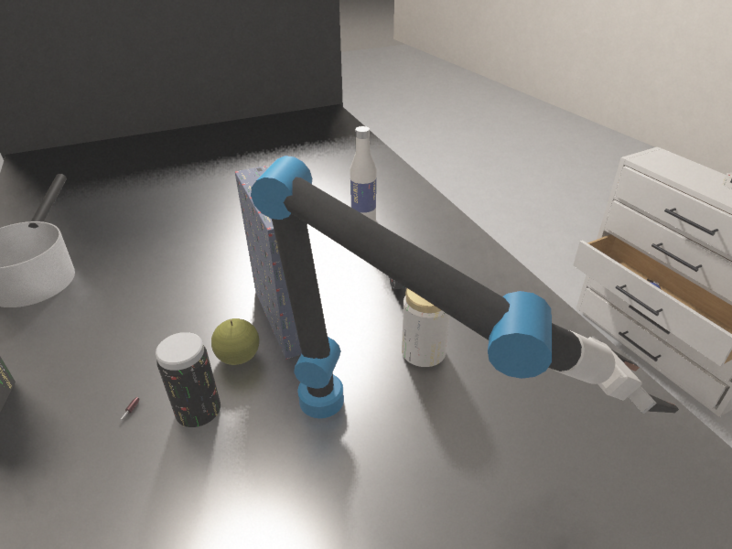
Q: How far from the camera would you say the pot @ (27, 244) is? Answer in centimetres. Roughly is fine. Answer in a sentence.
A: The camera is separated from the pot @ (27, 244) by 114 cm.
Q: What's the distance to the spot at pixel (335, 357) from the camera position? Answer in centimetres. Roughly is fine. Answer in a sentence.
A: The range from the camera to the spot at pixel (335, 357) is 78 cm.
Q: How far into the scene is the jar @ (188, 379), counting from the camera? Answer in centimetres. Roughly is fine. Answer in a sentence.
A: From where the picture was taken, the jar @ (188, 379) is about 74 cm away.
Q: In this picture, how far from the camera is the bottle @ (363, 176)? Answer in centimetres. Roughly is fine. Answer in a sentence.
A: From the viewpoint of this photo, the bottle @ (363, 176) is 119 cm away.
Q: How much distance separates the camera from the spot at pixel (168, 184)? Answer in centimetres. Roughly is fine. Answer in a sentence.
A: From where the picture was taken, the spot at pixel (168, 184) is about 145 cm away.
